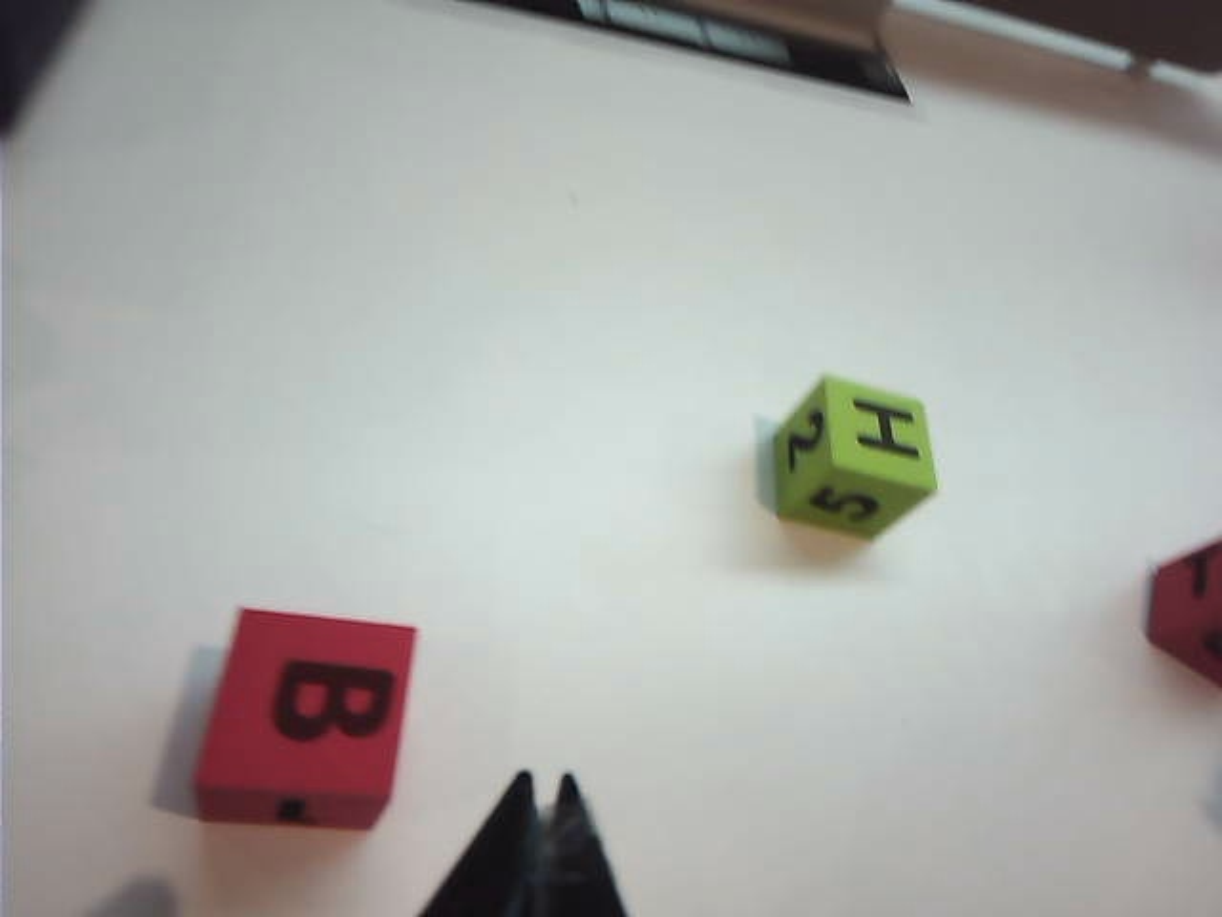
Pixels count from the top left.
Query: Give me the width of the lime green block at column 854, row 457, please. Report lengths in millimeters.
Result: That'd be about 74mm.
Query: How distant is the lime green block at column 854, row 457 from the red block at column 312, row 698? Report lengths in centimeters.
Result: I get 23.1cm.
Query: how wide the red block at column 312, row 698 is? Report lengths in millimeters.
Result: About 49mm.
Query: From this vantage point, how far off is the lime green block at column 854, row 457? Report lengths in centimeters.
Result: 36.6cm, roughly.
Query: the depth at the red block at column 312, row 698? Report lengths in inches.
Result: The camera is 9.5in from the red block at column 312, row 698.
